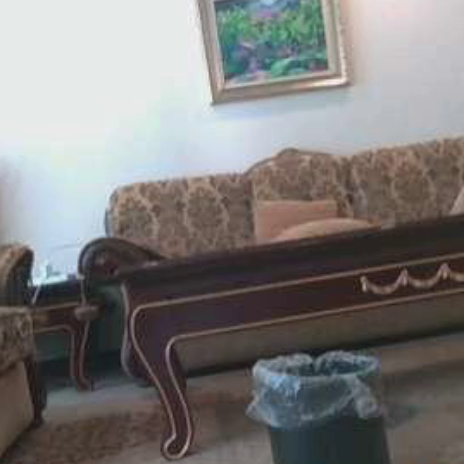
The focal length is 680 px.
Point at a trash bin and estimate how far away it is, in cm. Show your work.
Position in the image: (321, 411)
Opposite edges: (271, 446), (385, 431)
Size in the image = √((385 - 271)² + (446 - 431)²) = 115 px
Physical size ≈ 20.3 cm
Distance from the camera = focal length · physical size / size in the image = 680 · 20.3 / 115 = 120.0 cm
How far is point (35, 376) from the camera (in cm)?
238.6
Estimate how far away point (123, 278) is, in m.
1.545
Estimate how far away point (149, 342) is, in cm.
173.1
